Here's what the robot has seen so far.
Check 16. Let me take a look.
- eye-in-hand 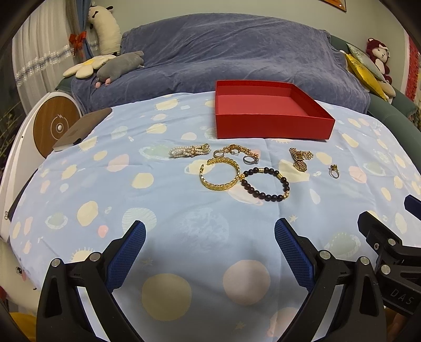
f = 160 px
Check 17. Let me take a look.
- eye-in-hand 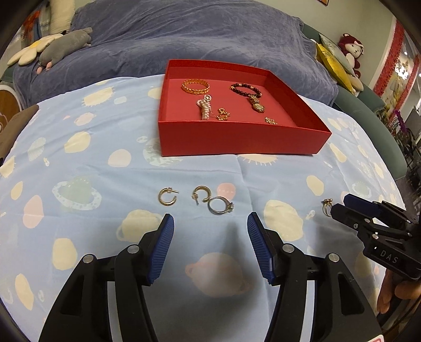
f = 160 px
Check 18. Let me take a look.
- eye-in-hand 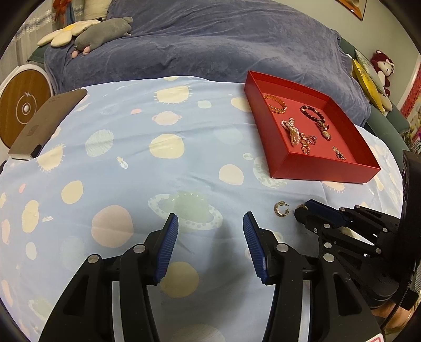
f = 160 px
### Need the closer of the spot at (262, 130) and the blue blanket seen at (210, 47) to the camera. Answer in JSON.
{"answer": "spot at (262, 130)"}

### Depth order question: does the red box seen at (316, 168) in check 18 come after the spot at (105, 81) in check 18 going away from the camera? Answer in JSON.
{"answer": false}

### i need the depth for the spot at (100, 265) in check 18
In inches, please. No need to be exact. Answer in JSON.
{"answer_in": 2}

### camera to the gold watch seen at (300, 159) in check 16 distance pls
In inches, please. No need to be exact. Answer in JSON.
{"answer_in": 9}

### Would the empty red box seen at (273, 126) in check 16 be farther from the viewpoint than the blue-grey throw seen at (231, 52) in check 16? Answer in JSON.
{"answer": false}

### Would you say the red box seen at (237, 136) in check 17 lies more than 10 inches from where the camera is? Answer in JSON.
{"answer": false}

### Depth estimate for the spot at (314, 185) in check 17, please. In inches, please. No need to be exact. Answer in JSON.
{"answer_in": 8}

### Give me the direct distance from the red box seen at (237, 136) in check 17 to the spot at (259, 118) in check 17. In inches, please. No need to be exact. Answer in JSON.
{"answer_in": 5}

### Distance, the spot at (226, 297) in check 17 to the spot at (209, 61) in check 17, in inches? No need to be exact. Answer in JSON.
{"answer_in": 15}

